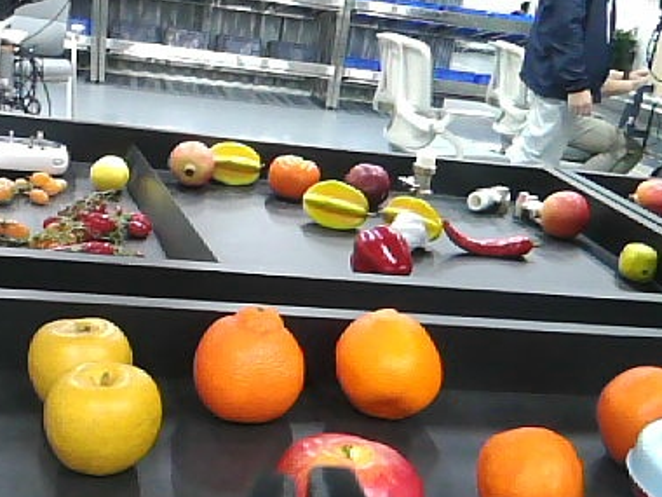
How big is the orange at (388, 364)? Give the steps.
Real size ≈ 9.7 cm
Edges: (363, 314), (413, 414)
Apparent size = √((413 − 363)² + (414 − 314)²) = 112 px
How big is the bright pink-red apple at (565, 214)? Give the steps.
Real size ≈ 7.7 cm
Edges: (540, 214), (589, 214)
Apparent size = 589 − 540 = 49 px
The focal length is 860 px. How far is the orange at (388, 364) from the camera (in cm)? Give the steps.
Distance = focal length × real size ÷ apparent size = 860 × 9.7 ÷ 112 = 74.5 cm
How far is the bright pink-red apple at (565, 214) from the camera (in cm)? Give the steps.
Distance = focal length × real size ÷ apparent size = 860 × 7.7 ÷ 49 = 135.1 cm
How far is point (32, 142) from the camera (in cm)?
132.4
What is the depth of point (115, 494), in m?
0.61
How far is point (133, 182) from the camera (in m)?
1.37
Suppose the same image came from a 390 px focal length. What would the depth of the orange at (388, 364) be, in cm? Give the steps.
Distance = focal length × real size ÷ apparent size = 390 × 9.7 ÷ 112 = 33.8 cm
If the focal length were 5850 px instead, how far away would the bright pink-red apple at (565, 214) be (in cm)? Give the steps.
Distance = focal length × real size ÷ apparent size = 5850 × 7.7 ÷ 49 = 919.3 cm
